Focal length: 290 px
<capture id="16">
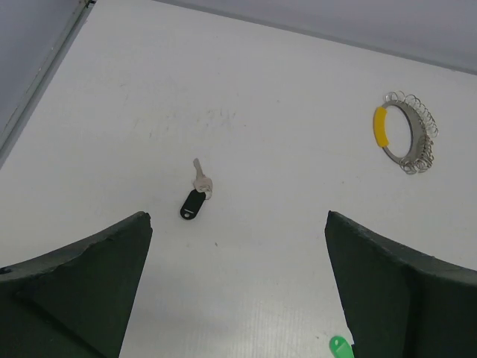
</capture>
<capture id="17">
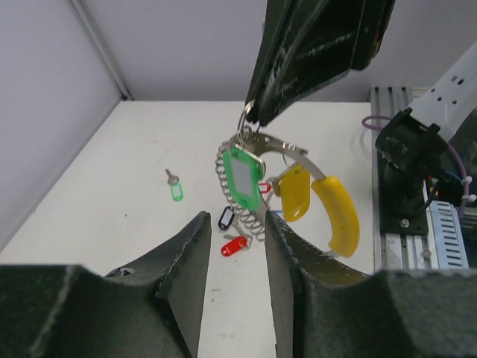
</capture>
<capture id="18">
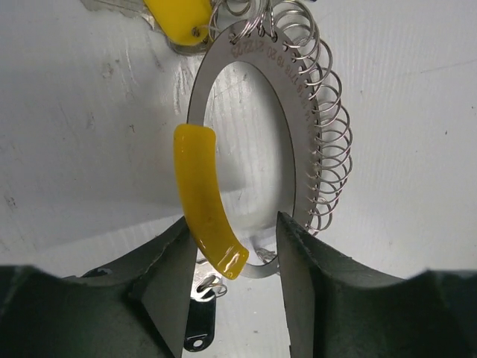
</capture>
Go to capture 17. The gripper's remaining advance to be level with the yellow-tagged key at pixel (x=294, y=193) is 1 inch.
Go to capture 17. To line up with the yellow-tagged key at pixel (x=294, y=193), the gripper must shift right.
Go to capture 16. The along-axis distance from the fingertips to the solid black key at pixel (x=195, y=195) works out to 6 inches.
